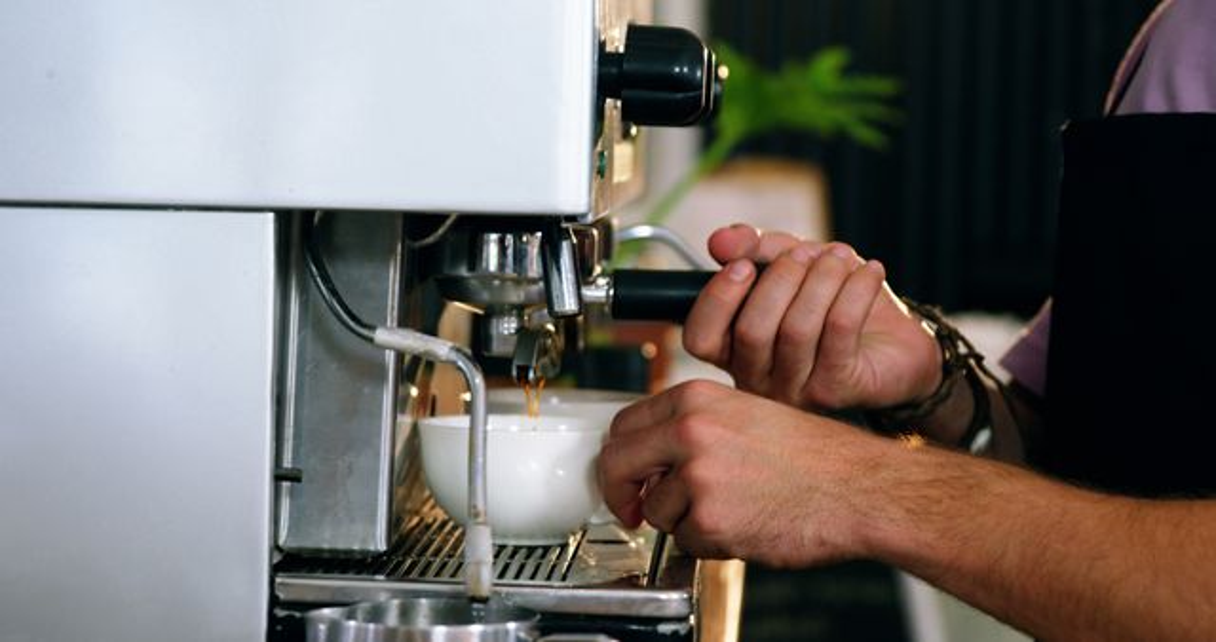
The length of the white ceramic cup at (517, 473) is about 0.10 m.
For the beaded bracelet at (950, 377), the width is 0.07 m.
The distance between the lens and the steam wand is 1.29 m.
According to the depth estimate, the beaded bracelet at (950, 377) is 1.68 m from the camera.
